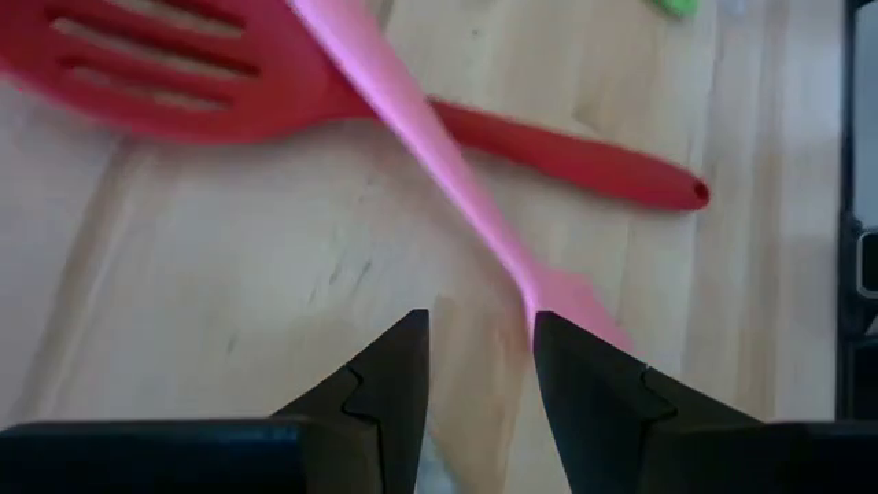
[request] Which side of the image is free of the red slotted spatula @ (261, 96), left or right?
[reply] Right.
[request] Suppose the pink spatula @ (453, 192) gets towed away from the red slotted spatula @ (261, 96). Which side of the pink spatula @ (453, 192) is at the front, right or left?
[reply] Right.
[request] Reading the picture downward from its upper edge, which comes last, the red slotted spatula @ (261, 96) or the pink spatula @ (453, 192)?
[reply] The pink spatula.
